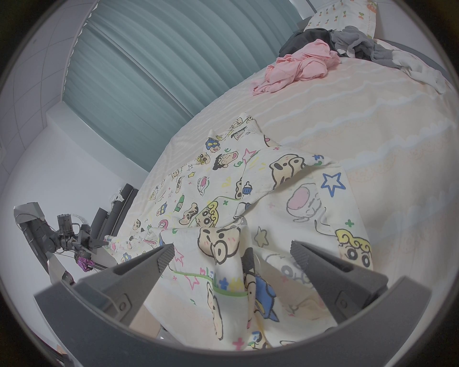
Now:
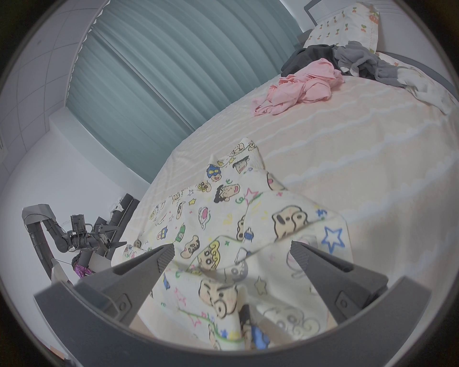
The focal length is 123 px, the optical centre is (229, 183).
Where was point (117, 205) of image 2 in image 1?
[117, 196]
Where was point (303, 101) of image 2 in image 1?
[300, 79]
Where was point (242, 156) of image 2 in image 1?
[240, 127]
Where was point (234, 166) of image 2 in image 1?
[232, 136]
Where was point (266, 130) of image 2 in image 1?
[264, 105]
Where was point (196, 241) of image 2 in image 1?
[194, 208]
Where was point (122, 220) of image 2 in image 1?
[123, 210]
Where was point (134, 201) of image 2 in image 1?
[134, 190]
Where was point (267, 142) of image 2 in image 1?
[265, 114]
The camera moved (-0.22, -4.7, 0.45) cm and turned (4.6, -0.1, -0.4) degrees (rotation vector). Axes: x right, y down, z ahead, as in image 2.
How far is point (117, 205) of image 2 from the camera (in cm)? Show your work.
Same point in image 1: (117, 196)
Lens distortion: too large to triangulate
Depth ≈ 170.8 cm
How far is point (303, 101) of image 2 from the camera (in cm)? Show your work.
Same point in image 1: (300, 79)
Lens distortion: too large to triangulate
Depth ≈ 28.4 cm
